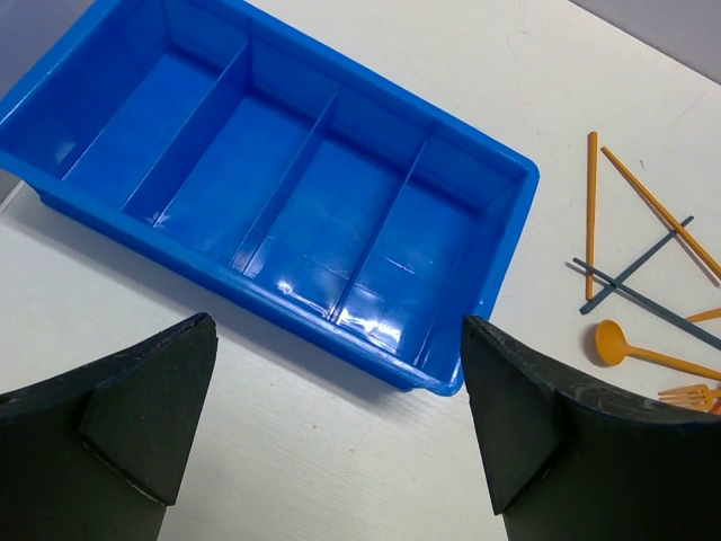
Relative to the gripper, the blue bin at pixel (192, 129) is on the left.
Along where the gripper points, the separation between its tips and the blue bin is 0.22 m.
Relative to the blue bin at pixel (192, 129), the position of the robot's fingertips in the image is lower.
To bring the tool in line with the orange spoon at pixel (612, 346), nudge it right.
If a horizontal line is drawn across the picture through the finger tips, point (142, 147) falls above it.
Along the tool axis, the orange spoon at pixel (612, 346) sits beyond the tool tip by 0.12 m.
